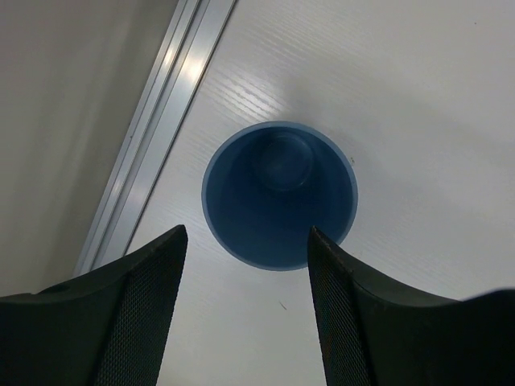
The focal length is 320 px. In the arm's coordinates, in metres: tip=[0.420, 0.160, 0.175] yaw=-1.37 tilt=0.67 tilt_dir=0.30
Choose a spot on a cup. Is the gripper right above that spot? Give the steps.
Cup: at (278, 193)
Spot straight below the gripper: (265, 177)
Offset right in the image: about 0.012 m
Offset up in the image: about -0.014 m
Image right, in the arm's axes = (cos(yaw), sin(yaw)) = (cos(-1.37), sin(-1.37)) = (0.199, -0.980)
Image up, in the arm's axes = (-sin(yaw), cos(yaw)) = (0.980, 0.199)
Move = offset right * image right + offset up * image up = 0.012 * (0.199, -0.980) + (-0.014) * (0.980, 0.199) = (-0.011, -0.015) m
New position = tip + move = (0.420, 0.160) + (-0.011, -0.015) = (0.409, 0.145) m
Length of the move = sqrt((-0.011)^2 + (-0.015)^2) = 0.019 m
Lined up (within 0.02 m)? 0.019 < 0.02, so yes
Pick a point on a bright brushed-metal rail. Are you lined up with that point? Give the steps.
Bright brushed-metal rail: at (161, 104)
Spot straight below the gripper: (265, 177)
Offset right in the image: about -0.104 m
Offset up in the image: about 0.068 m
Image right, in the arm's axes = (cos(yaw), sin(yaw)) = (cos(-1.37), sin(-1.37)) = (0.199, -0.980)
Image up, in the arm's axes = (-sin(yaw), cos(yaw)) = (0.980, 0.199)
Move = offset right * image right + offset up * image up = -0.104 * (0.199, -0.980) + 0.068 * (0.980, 0.199) = (0.046, 0.115) m
New position = tip + move = (0.420, 0.160) + (0.046, 0.115) = (0.466, 0.275) m
Length of the move = sqrt(0.046^2 + 0.115^2) = 0.124 m
Lined up (within 0.02 m)? 0.124 >= 0.02, so no
